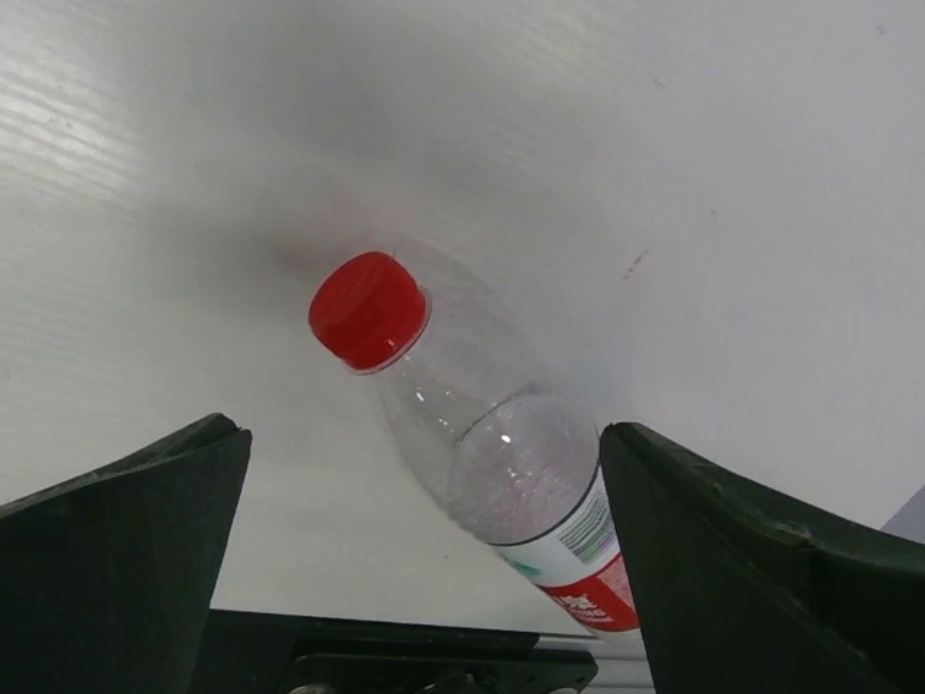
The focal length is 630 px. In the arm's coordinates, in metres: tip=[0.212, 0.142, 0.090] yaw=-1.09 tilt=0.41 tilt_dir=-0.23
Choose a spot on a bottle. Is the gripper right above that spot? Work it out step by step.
Bottle: at (497, 441)
Spot straight below the gripper: (392, 353)
Gap right in the image ≈ 0.041 m
Gap up in the image ≈ -0.054 m
Image right, in the arm's axes = (cos(yaw), sin(yaw)) = (cos(-1.09), sin(-1.09)) = (0.462, -0.887)
Image up, in the arm's axes = (-sin(yaw), cos(yaw)) = (0.887, 0.462)
Move = gap right × image right + gap up × image up = 0.041 × (0.462, -0.887) + (-0.054) × (0.887, 0.462) = (-0.029, -0.061) m
Target = tip + move = (0.212, 0.142) + (-0.029, -0.061) = (0.183, 0.081) m
Distance to move = √((-0.029)² + (-0.061)²) = 0.068 m
Lined up (within 0.02 m)? 0.068 ≥ 0.02, so no
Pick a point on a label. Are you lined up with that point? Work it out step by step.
Label: at (570, 560)
Spot straight below the gripper: (392, 353)
Gap right in the image ≈ 0.058 m
Gap up in the image ≈ -0.086 m
Image right, in the arm's axes = (cos(yaw), sin(yaw)) = (cos(-1.09), sin(-1.09)) = (0.462, -0.887)
Image up, in the arm's axes = (-sin(yaw), cos(yaw)) = (0.887, 0.462)
Move = gap right × image right + gap up × image up = 0.058 × (0.462, -0.887) + (-0.086) × (0.887, 0.462) = (-0.049, -0.091) m
Target = tip + move = (0.212, 0.142) + (-0.049, -0.091) = (0.163, 0.051) m
Distance to move = √((-0.049)² + (-0.091)²) = 0.103 m
Lined up (within 0.02 m)? 0.103 ≥ 0.02, so no
